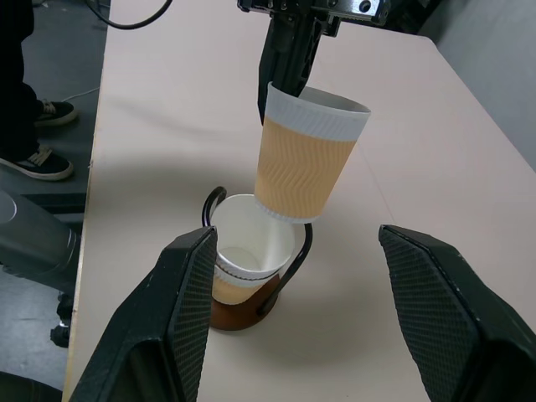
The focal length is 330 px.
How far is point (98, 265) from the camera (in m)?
0.328
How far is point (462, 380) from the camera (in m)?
0.063
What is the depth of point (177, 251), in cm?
7.8
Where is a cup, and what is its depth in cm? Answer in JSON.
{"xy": [311, 131], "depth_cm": 20.1}
